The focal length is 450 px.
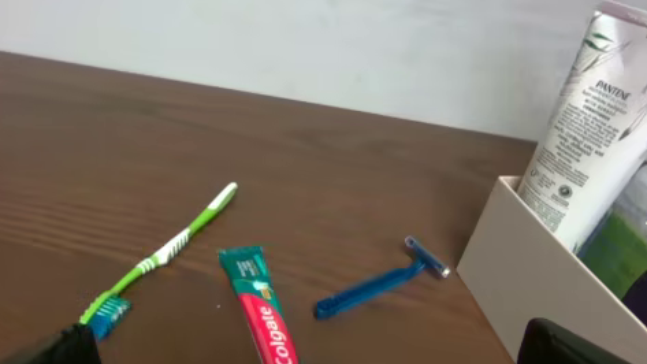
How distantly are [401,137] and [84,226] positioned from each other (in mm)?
378

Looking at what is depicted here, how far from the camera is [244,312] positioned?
11.05 inches

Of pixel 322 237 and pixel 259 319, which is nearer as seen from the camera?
pixel 259 319

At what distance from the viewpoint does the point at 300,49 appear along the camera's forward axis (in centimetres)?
57.3

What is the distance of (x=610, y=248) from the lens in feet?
0.939

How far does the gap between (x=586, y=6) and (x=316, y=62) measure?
1.050 ft

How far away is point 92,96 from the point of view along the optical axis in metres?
0.524

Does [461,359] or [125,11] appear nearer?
[461,359]

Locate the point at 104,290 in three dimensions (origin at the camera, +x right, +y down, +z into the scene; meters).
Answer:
(-0.148, 0.073, 0.290)

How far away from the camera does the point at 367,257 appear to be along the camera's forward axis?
14.38 inches

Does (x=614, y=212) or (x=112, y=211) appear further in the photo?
(x=112, y=211)

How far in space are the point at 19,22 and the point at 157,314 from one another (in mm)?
515

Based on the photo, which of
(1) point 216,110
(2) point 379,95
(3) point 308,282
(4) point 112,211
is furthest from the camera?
(2) point 379,95

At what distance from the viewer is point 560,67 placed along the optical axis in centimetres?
56.8

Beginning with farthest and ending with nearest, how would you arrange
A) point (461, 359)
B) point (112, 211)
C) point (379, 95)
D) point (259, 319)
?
point (379, 95) > point (112, 211) > point (461, 359) > point (259, 319)

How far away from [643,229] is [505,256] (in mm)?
80

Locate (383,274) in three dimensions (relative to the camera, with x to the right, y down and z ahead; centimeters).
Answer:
(4.7, 7.3, 35.2)

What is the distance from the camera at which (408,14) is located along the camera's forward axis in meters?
0.542

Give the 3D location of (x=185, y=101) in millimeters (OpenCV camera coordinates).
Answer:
(-174, -101, 551)

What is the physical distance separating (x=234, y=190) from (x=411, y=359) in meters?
0.207

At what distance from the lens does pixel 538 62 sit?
56.6cm

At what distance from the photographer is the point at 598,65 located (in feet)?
0.884

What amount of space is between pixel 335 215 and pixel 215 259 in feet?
0.400
